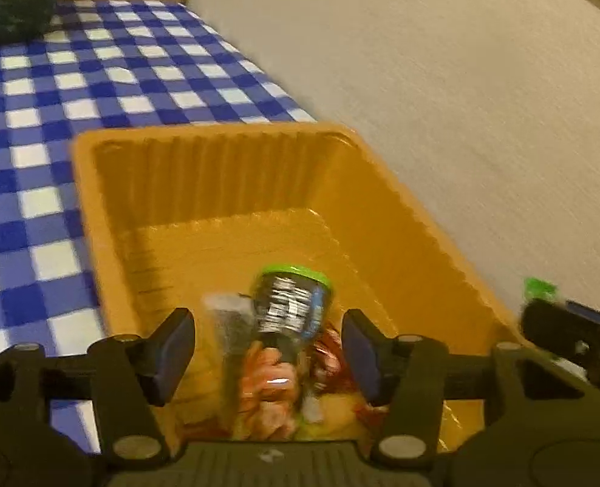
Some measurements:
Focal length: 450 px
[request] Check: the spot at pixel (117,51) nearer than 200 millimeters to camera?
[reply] no
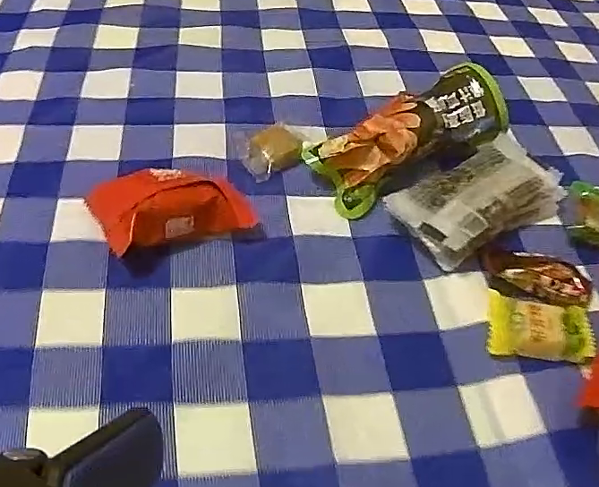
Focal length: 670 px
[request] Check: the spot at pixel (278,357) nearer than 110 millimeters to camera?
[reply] no
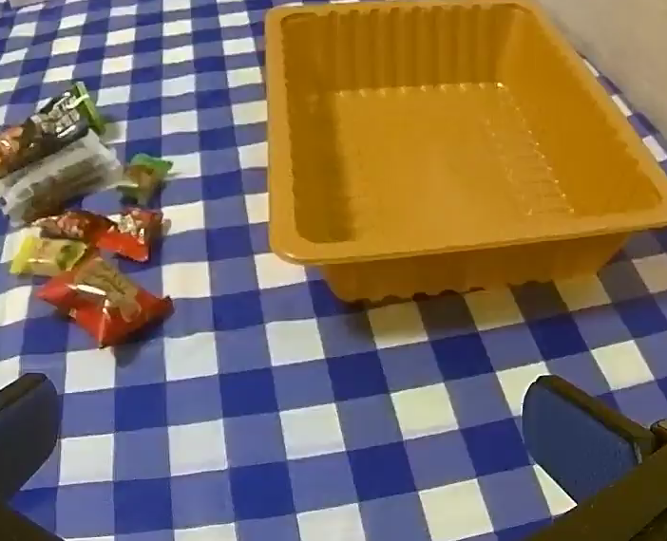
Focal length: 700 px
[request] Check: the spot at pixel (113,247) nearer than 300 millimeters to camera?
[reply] no
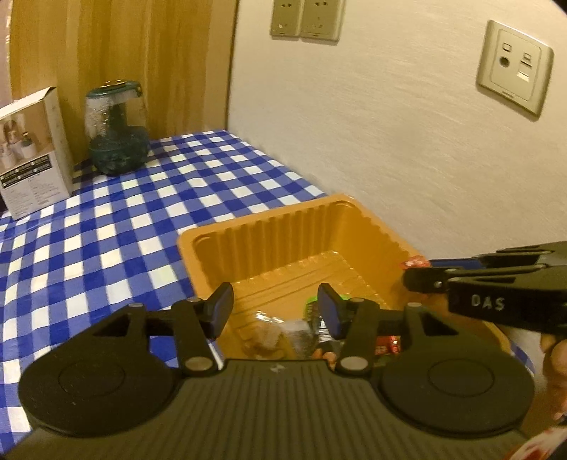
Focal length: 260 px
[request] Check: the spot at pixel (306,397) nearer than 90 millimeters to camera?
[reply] yes
